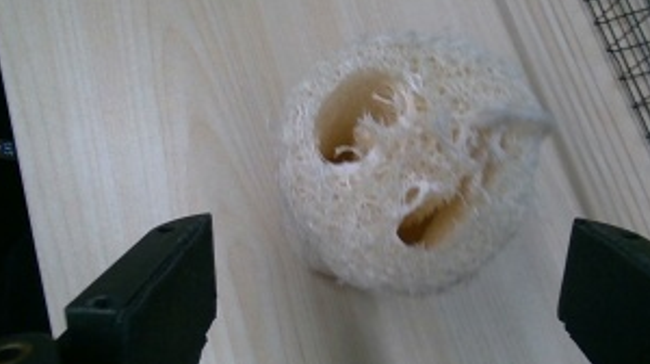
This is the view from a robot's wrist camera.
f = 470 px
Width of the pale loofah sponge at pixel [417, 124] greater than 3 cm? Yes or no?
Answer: Yes
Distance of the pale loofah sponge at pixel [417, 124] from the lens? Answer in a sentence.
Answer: The camera is separated from the pale loofah sponge at pixel [417, 124] by 11 cm.
